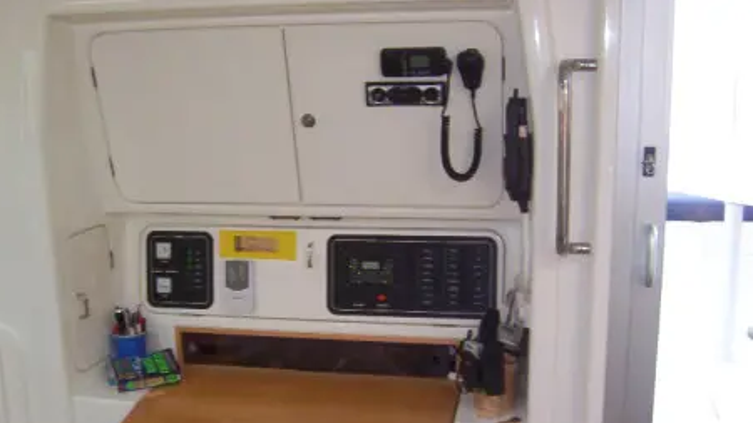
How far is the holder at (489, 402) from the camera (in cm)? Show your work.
Endpoints: (506, 352), (502, 421)
Actual size ≈ 15.9 cm
Size in the image = √((506 - 502)² + (421 - 352)²) = 69 px
Focal length ≈ 870 px
Distance from the camera = focal length × actual size / size in the image = 870 × 15.9 / 69 = 200.5 cm
